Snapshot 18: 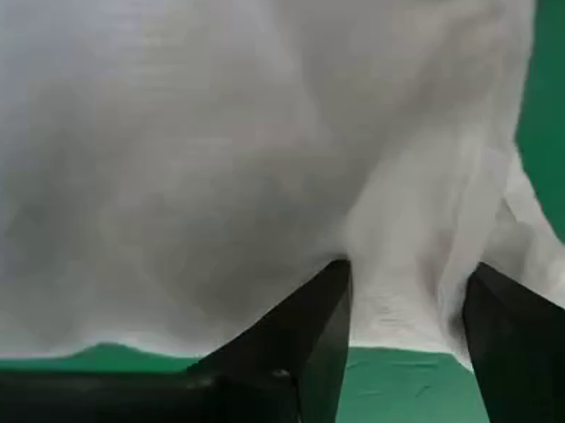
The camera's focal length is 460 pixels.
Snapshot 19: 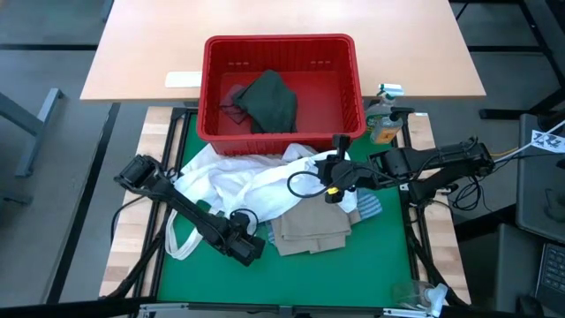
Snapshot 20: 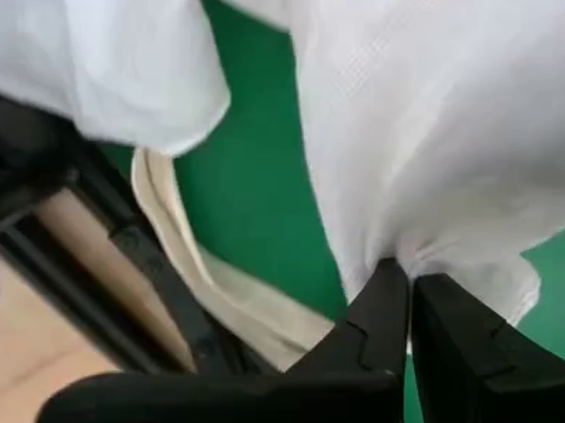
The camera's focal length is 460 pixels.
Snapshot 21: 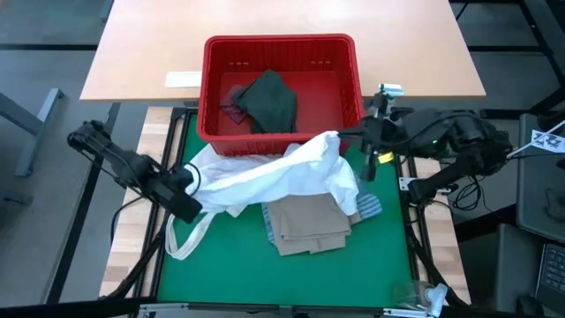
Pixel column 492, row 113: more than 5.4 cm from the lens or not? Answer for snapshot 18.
Yes.

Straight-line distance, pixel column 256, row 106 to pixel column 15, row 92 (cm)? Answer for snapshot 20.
11.5 cm.

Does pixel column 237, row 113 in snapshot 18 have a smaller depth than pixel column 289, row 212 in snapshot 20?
Yes.

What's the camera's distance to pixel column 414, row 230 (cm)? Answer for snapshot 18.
10.8 cm.

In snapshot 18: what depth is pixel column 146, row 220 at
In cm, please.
11.1 cm.

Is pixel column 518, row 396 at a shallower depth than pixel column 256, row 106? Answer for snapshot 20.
Yes.

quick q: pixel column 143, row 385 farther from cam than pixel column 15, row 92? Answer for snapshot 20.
No.

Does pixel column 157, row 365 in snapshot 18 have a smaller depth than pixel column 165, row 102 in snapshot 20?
Yes.

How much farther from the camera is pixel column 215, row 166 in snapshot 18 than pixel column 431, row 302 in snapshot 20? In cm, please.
2.9 cm.

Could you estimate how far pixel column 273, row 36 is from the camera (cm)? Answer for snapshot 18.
10.1 cm.

